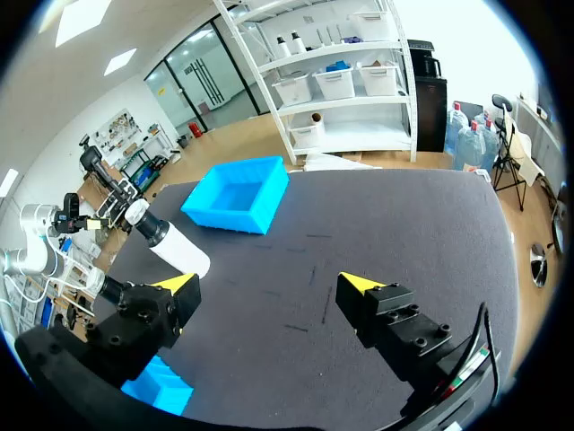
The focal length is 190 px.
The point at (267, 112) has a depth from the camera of 337 cm.
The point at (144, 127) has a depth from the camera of 349 cm.
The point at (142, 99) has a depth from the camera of 319 cm.
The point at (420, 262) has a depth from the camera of 22 cm.
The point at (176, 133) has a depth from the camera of 435 cm.
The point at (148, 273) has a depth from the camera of 43 cm.
